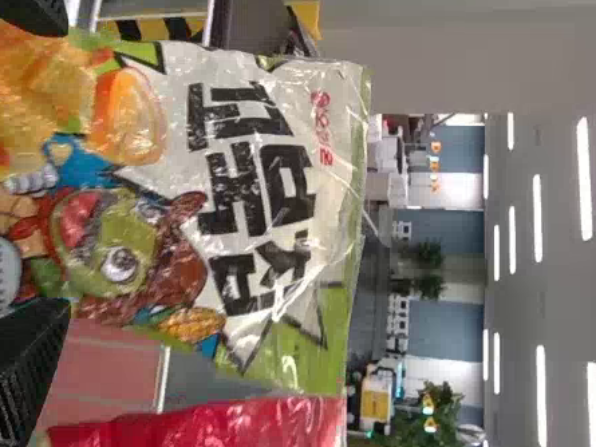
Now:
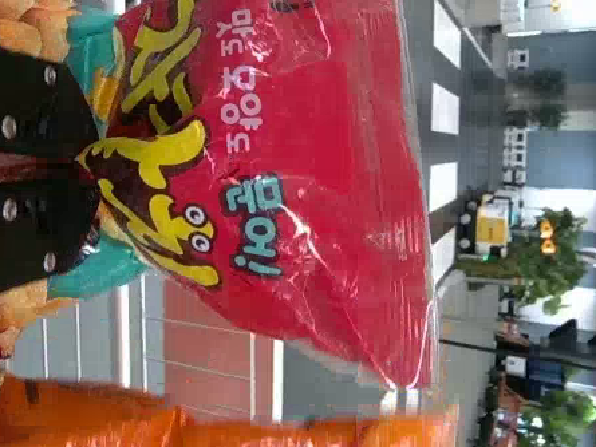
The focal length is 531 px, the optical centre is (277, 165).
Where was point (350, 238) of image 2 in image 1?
moved
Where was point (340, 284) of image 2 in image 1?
moved
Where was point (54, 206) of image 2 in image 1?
moved
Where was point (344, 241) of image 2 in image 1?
moved
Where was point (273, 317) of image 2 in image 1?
moved
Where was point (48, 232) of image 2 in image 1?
moved
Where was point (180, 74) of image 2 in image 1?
moved
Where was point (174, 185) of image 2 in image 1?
moved
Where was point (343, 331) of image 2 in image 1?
moved
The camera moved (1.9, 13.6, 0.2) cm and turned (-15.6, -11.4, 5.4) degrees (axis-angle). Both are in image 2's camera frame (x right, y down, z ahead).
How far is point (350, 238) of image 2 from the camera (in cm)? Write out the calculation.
Same point in image 1: it moved, so can't triangulate
Depth by eye: about 12.1 cm
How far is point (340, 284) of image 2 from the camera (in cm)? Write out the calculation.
Same point in image 1: it moved, so can't triangulate
Depth by eye: about 12.2 cm
